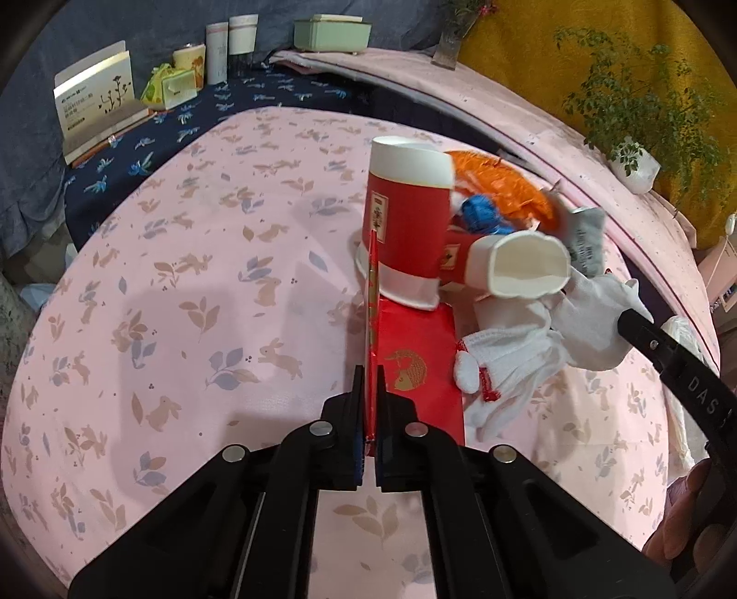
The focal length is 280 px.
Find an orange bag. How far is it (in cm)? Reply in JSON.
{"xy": [479, 173], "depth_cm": 19.3}
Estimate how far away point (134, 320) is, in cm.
15.0
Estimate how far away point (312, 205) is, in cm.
23.5
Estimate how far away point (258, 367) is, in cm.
15.3
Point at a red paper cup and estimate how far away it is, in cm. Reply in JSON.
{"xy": [410, 177], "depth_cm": 13.4}
